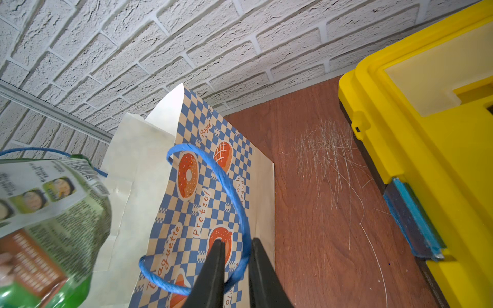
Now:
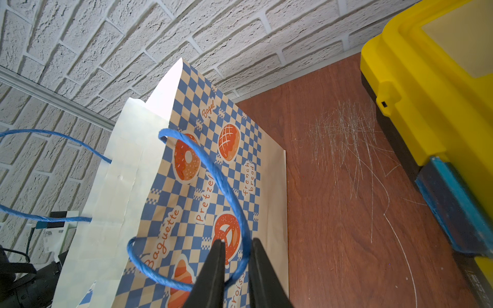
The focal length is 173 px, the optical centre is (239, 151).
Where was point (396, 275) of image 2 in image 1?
[370, 278]
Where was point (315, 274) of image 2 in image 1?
[300, 280]
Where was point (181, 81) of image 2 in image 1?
[184, 105]
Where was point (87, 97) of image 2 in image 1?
[73, 104]
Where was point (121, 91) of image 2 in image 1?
[110, 99]
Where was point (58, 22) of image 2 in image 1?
[49, 31]
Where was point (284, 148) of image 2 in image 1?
[272, 161]
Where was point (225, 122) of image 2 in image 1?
[220, 140]
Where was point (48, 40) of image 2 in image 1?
[35, 47]
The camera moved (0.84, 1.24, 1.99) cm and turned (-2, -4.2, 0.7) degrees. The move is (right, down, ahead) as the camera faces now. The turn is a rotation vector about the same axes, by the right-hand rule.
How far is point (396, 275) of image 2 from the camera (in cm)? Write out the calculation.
Same point in image 1: (370, 278)
Lens distortion: small, but non-square pixels can throw off triangulation
Depth ≈ 22.9 cm
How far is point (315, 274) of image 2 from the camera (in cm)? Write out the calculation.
Same point in image 1: (300, 280)
Lens distortion: small, but non-square pixels can throw off triangulation
Depth ≈ 27.9 cm
